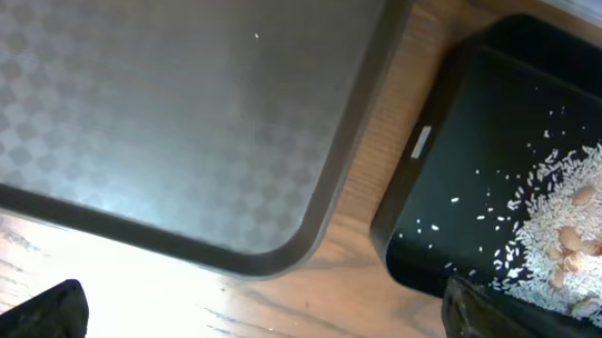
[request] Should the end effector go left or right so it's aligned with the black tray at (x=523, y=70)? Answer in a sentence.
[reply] In the photo, the black tray at (x=523, y=70) is found to the right of the gripper.
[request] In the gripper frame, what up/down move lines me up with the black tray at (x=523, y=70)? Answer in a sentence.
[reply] For the arm to point straight at the black tray at (x=523, y=70), its up/down shift in gripper coordinates is 1.3 inches up.
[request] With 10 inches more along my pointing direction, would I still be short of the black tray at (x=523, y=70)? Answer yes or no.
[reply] No.
